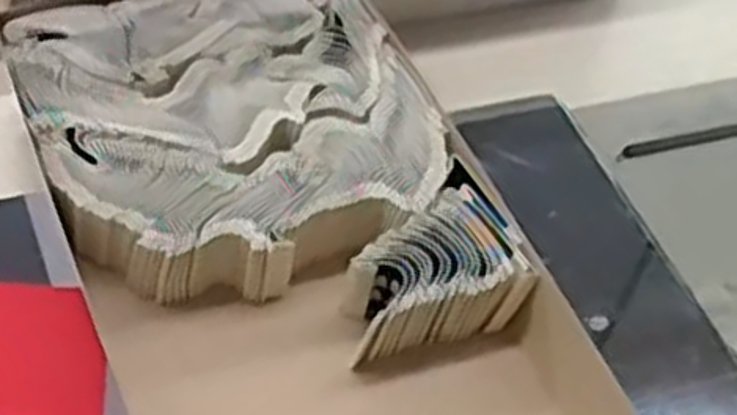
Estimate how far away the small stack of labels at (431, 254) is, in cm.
43.9
